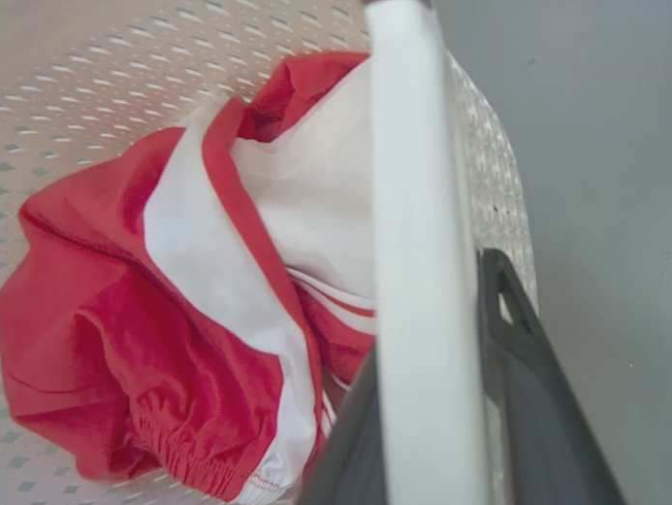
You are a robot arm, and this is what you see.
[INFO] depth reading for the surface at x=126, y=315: 18.8 cm
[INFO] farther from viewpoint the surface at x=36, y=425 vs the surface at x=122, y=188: the surface at x=36, y=425
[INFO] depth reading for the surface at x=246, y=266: 15.9 cm
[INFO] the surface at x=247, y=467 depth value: 18.5 cm
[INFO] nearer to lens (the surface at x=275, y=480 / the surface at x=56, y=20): the surface at x=56, y=20
